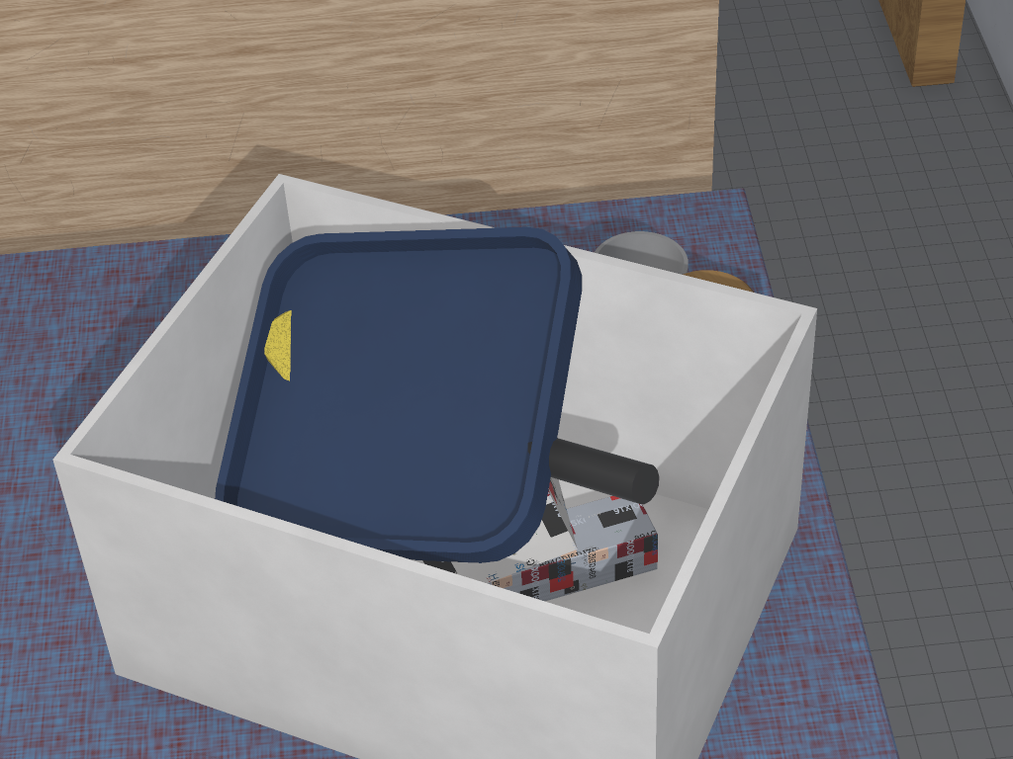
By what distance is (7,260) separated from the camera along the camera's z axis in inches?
68.38

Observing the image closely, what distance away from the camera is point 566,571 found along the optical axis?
142.7 cm

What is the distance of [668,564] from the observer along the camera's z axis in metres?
1.46

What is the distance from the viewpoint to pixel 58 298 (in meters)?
1.70

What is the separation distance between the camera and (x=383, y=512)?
1295 mm

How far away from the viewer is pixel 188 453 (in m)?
1.42

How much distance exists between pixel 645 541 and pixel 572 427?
11.4cm

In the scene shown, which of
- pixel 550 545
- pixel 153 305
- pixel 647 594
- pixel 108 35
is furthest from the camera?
pixel 108 35

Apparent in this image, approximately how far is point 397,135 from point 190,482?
24.28 inches

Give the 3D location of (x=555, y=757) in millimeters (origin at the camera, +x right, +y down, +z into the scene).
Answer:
(30, 235, 1258)

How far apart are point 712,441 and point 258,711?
370mm

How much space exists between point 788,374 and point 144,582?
43.7 centimetres

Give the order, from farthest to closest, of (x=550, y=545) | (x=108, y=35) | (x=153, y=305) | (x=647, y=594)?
(x=108, y=35)
(x=153, y=305)
(x=647, y=594)
(x=550, y=545)

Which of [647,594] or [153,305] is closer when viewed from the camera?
[647,594]

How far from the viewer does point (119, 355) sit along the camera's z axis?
1.65 m

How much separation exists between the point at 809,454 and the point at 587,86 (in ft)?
1.77

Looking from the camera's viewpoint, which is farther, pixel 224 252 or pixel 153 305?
pixel 153 305

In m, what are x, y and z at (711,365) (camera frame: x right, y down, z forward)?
(0.141, -0.010, 1.395)

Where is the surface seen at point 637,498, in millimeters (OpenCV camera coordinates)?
(78, 71, 1215)

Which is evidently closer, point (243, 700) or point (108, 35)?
point (243, 700)

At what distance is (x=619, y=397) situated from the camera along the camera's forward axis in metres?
1.46

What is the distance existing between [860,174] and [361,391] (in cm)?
200.1

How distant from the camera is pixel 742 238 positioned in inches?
67.60
